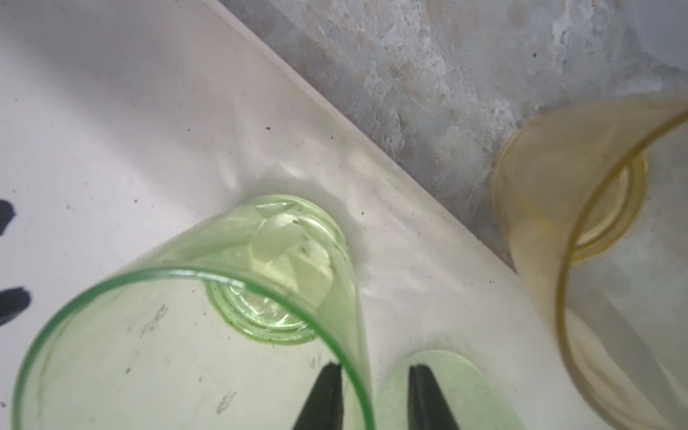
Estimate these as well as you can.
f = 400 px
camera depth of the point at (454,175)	5.9 inches
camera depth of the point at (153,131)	6.0 inches
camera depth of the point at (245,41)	5.4 inches
